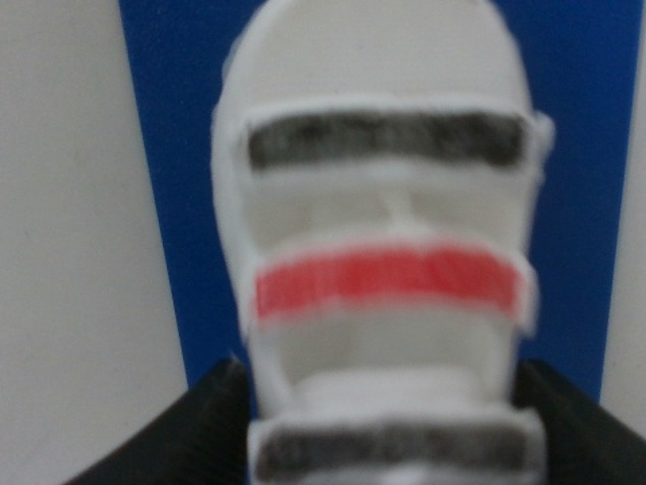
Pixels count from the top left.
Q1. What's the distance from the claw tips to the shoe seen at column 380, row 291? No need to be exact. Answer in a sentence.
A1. The shoe seen at column 380, row 291 lies roughly 4 centimetres from the fingertips.

